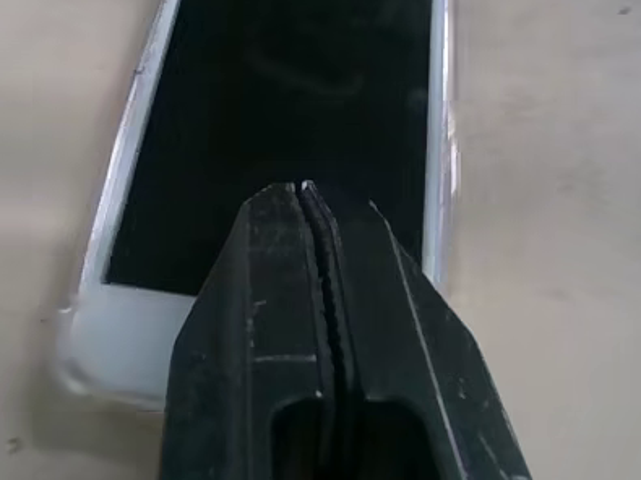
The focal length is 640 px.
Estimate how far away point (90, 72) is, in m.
0.13
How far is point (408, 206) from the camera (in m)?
0.11
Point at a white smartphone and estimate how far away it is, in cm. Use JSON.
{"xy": [296, 64], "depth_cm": 12.3}
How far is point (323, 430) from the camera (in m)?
0.06
